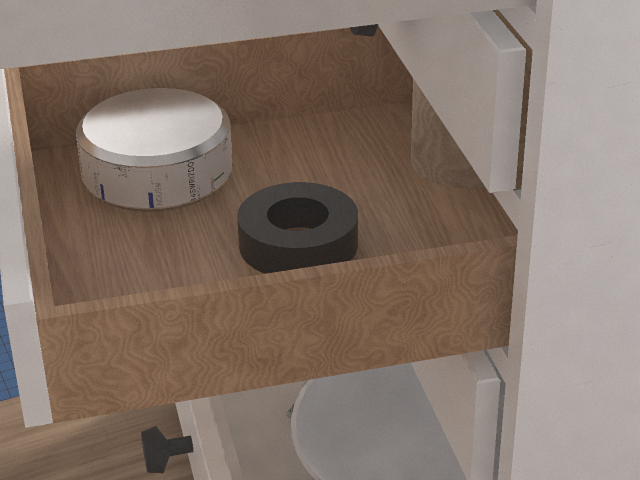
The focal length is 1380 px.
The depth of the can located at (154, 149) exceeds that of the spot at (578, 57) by 19.1 centimetres.
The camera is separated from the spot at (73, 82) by 78.6 centimetres.
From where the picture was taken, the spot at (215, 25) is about 52.4 centimetres away.
